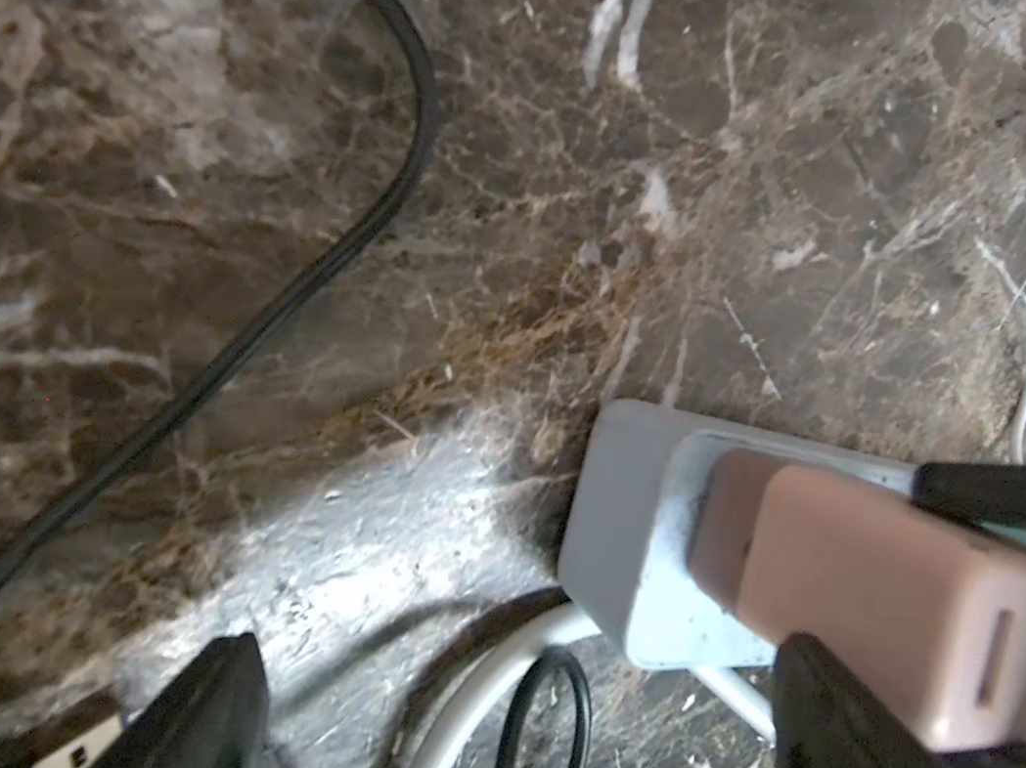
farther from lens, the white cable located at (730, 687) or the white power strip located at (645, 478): The white cable.
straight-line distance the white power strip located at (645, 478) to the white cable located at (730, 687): 0.074 m.
